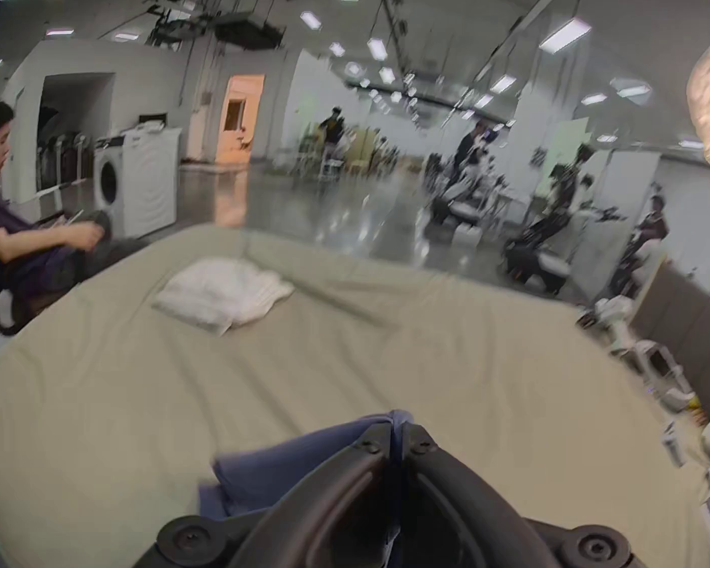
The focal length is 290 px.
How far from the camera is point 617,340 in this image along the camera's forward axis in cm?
66.2

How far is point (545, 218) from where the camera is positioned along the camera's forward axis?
2.30 metres

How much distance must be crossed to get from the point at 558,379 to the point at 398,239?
2548mm

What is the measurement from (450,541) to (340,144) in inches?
267.84

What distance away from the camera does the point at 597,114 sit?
14.198 feet

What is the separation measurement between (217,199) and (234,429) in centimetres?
382.7

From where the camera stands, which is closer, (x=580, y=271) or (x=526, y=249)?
(x=526, y=249)

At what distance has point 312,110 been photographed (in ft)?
20.05

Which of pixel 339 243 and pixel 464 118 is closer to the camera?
pixel 339 243

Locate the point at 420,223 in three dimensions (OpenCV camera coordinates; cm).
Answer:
(88.3, -85.1, 382.4)

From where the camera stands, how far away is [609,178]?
2251mm

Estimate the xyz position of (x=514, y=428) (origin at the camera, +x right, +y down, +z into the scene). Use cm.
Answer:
(27.8, 25.7, 40.8)

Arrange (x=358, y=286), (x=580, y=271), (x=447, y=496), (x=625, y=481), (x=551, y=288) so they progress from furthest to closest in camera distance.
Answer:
(x=580, y=271) > (x=551, y=288) > (x=358, y=286) > (x=625, y=481) > (x=447, y=496)

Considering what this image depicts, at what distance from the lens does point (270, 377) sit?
453mm

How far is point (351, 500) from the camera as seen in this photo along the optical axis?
64mm

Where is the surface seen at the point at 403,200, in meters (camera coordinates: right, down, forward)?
(0.825, -1.502, 4.927)

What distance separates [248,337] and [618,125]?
335.64 inches

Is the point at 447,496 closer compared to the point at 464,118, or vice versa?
the point at 447,496

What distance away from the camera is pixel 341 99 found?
593.2 centimetres

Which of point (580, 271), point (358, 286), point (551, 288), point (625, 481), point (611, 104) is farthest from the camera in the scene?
point (611, 104)

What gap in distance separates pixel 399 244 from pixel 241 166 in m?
4.87

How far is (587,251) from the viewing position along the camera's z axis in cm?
256.4

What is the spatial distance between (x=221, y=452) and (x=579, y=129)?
4.33m
